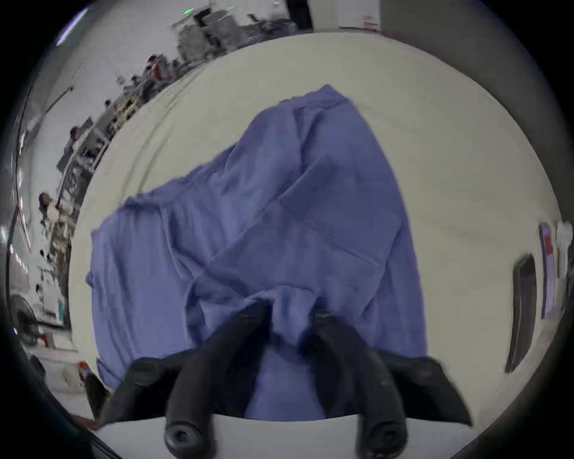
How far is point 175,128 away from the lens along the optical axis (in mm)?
288

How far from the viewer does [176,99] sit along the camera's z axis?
374mm

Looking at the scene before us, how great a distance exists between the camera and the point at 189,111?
298 mm

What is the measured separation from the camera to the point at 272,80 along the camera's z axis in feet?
0.826

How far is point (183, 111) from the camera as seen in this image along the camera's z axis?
0.313m

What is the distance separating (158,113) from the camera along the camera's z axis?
0.385 m
